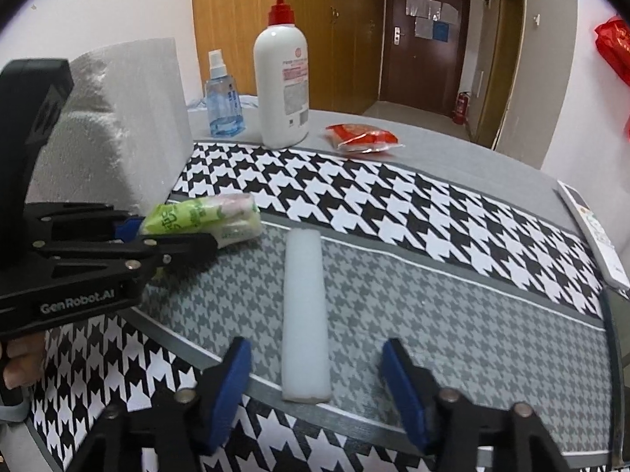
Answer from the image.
Q: If a grasp were aimed at the exact centre of this view, on which side of the gripper would the foam box at (118, 147) be, left or right?
Options: left | right
A: left
Q: For someone behind the camera facing the same way, is the foam box at (118, 147) on their left-hand side?
Options: yes | no
A: yes
